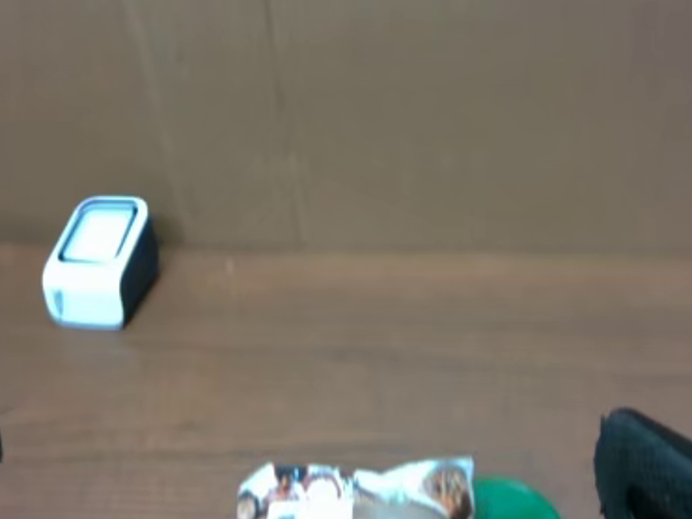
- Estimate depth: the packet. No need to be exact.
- 323 millimeters
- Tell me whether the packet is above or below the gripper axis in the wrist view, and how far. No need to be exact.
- down 205 millimeters
